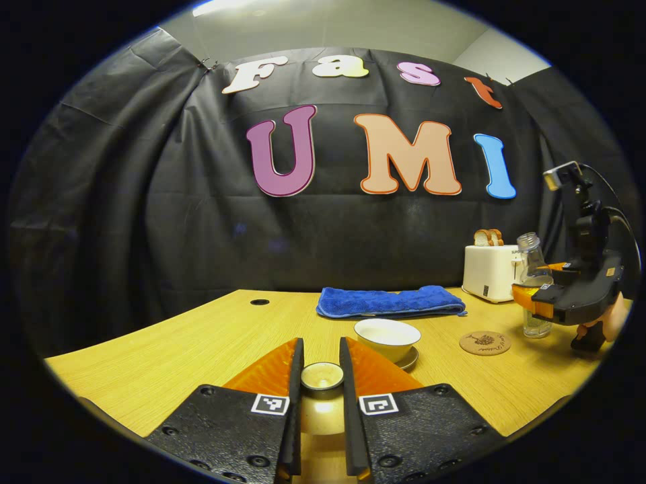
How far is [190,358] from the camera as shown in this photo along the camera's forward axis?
21.5cm

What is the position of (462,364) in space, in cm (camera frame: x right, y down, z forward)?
(18.5, 18.3, 19.4)

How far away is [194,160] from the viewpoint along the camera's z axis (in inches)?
24.08

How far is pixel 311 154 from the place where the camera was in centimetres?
53.6

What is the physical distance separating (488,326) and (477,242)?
0.320 meters

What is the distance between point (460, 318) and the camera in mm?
353

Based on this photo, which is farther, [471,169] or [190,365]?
[471,169]

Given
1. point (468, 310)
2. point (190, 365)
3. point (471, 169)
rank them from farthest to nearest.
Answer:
point (471, 169) > point (468, 310) > point (190, 365)

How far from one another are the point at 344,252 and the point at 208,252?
0.448m

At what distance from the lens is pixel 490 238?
0.446 m

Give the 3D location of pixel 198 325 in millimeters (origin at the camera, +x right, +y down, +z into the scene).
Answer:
(-246, 185, 345)

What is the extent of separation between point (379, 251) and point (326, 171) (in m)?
0.319

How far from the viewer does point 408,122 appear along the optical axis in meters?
0.595

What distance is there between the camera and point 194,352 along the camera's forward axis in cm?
23.5

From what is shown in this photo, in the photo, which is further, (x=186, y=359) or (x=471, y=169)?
(x=471, y=169)

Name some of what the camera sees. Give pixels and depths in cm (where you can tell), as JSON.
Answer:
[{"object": "worktop", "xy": [214, 343], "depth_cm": 28.0}, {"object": "toaster", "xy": [490, 272], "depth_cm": 40.8}, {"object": "folded blue towel", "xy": [389, 301], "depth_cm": 41.9}, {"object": "teacup lid", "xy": [322, 376]}, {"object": "coaster", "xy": [484, 343], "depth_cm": 22.9}]

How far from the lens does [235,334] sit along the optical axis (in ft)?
1.069

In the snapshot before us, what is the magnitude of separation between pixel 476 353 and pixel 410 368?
0.108 metres
